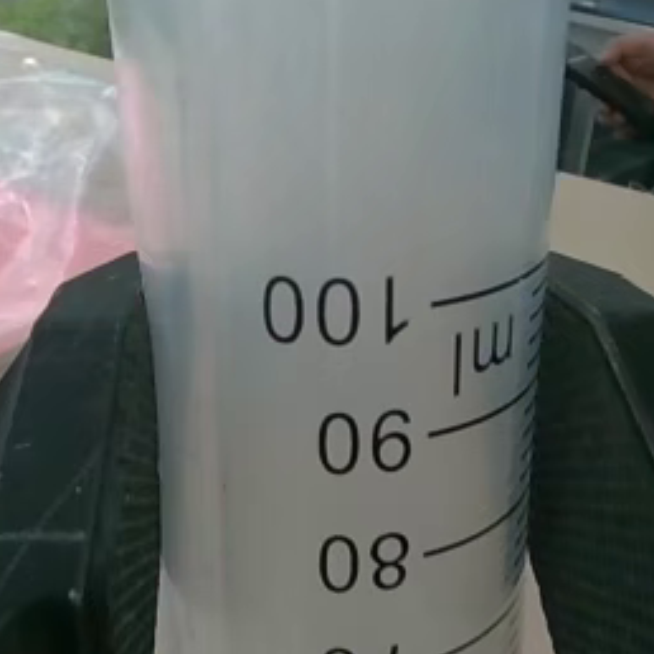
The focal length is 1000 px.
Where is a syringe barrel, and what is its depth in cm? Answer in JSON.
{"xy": [346, 87], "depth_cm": 7.1}
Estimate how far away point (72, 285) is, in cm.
8.8
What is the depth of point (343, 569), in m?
0.080
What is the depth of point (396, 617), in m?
0.081
